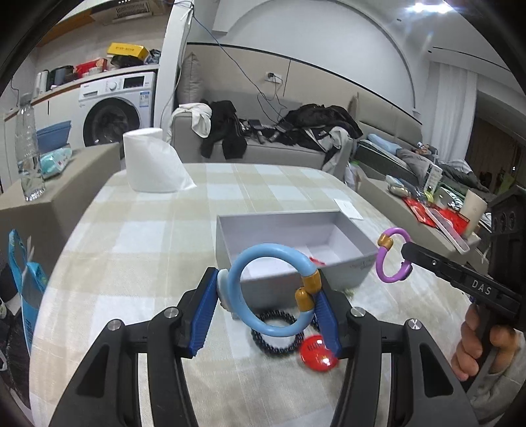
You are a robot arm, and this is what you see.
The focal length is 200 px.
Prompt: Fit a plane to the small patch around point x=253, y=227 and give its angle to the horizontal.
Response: 88 deg

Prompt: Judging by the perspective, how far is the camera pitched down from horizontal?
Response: 31 deg

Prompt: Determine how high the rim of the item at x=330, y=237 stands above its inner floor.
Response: 0.062 m

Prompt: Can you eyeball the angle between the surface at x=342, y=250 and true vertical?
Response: 4 deg

